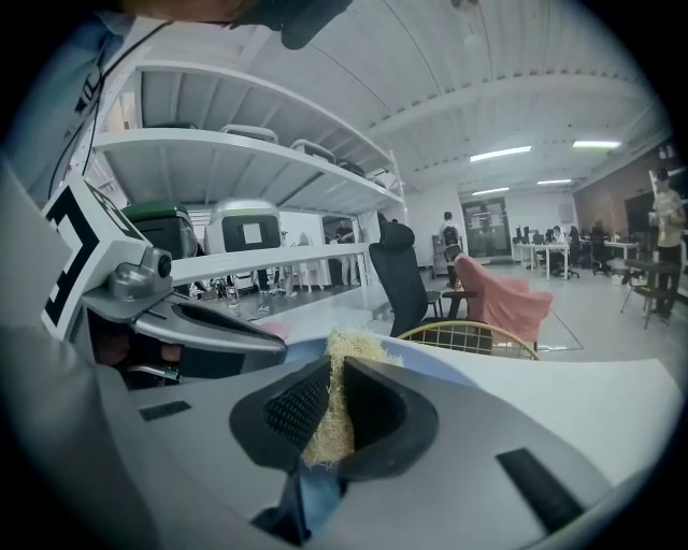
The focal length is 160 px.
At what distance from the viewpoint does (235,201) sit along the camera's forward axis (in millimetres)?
554

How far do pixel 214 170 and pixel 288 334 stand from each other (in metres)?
0.81

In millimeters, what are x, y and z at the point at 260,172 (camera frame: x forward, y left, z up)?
(645, 374, 501)

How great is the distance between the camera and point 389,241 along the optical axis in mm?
867

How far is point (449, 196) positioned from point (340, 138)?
440.4 cm

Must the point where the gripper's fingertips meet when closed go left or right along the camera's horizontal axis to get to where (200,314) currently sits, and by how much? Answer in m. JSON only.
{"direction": "left", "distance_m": 0.104}

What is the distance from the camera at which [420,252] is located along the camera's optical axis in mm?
4577

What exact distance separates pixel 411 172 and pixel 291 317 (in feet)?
13.70

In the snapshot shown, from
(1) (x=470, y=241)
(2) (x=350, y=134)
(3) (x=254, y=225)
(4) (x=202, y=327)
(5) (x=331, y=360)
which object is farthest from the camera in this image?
(1) (x=470, y=241)

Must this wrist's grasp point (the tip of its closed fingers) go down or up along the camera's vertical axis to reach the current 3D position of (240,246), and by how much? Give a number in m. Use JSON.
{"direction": "up", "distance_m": 0.175}

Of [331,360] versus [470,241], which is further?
[470,241]

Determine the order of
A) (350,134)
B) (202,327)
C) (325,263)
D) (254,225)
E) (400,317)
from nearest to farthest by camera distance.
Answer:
(202,327) → (254,225) → (400,317) → (350,134) → (325,263)

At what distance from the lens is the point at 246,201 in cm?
58.1

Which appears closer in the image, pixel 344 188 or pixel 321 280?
pixel 344 188

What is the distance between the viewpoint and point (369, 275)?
185.0cm

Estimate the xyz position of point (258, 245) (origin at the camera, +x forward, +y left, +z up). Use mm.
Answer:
(615, 330, 133)

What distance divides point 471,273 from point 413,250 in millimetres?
441

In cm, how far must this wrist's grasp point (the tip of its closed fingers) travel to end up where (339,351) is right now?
1.0

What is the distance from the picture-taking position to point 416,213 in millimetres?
4394

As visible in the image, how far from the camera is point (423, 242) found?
4.47 metres

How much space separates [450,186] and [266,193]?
5.01 meters

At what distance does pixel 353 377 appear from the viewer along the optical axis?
95mm

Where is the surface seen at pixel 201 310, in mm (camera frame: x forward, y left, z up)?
(106, 111, -26)

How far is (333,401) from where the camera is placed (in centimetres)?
10.3

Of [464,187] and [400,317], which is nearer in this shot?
[400,317]

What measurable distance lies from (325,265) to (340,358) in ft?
11.87

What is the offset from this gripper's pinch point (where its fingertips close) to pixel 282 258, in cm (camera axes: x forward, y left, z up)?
(42.7, 18.9, 12.0)
